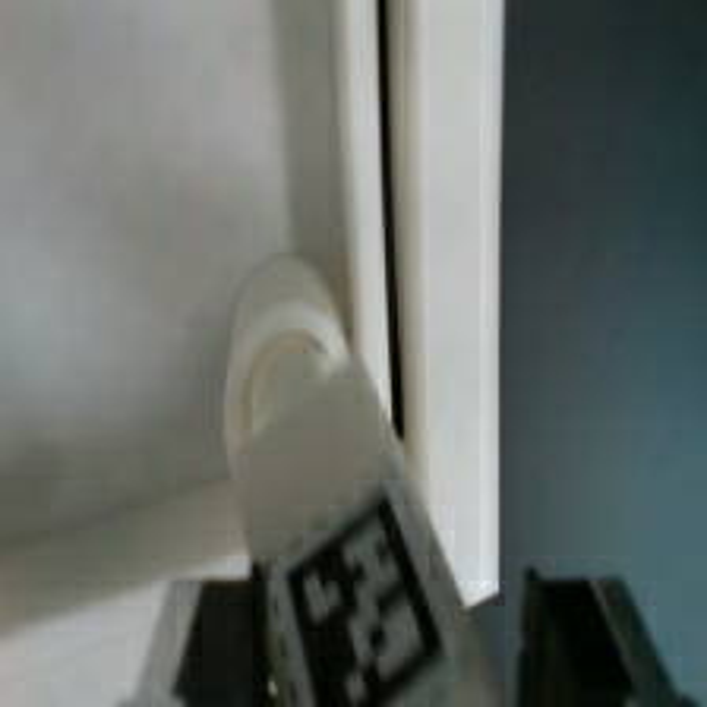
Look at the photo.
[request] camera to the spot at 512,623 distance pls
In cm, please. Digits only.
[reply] 19.0
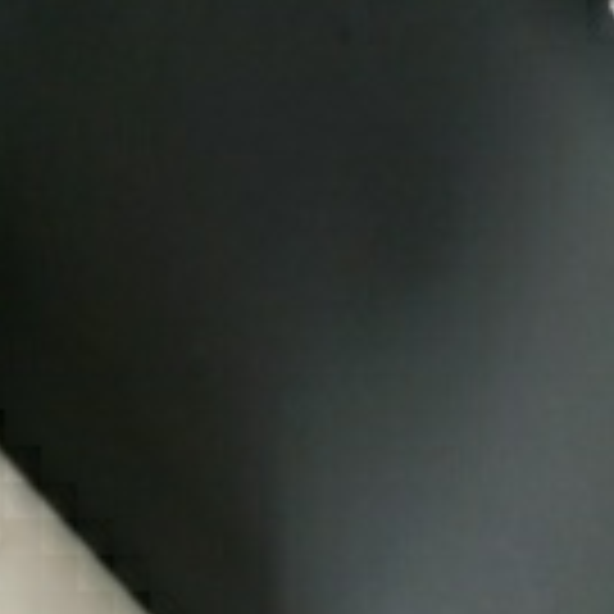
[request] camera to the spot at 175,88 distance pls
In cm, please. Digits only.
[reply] 13.5
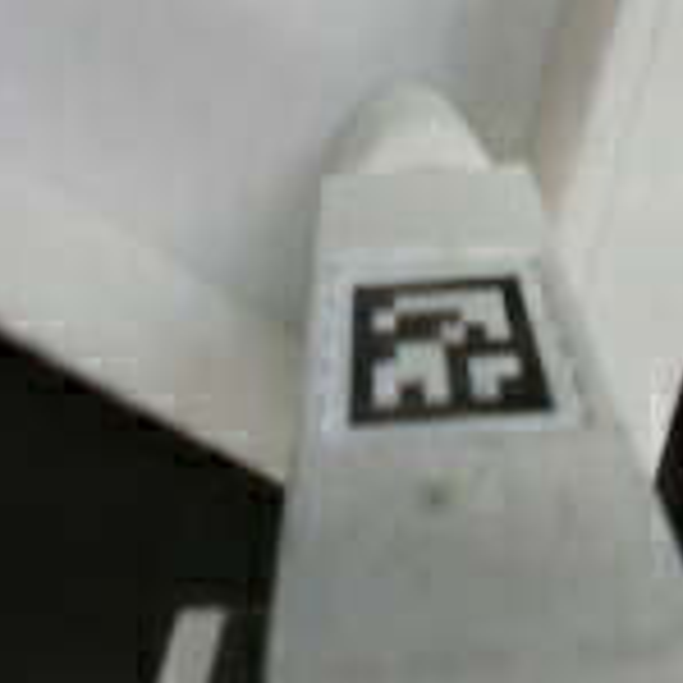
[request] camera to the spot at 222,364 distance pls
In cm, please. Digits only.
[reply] 13.0
